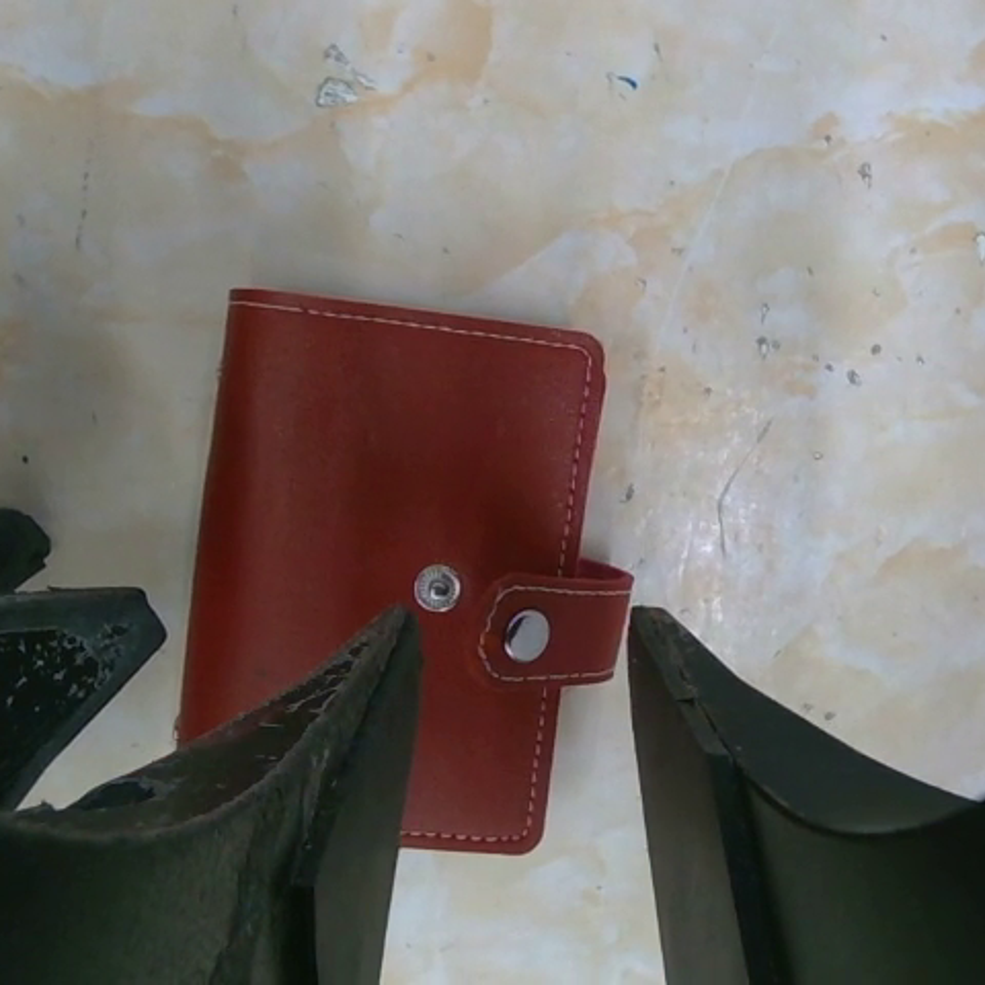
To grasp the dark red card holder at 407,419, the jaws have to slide left.
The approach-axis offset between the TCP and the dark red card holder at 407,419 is 4 centimeters.
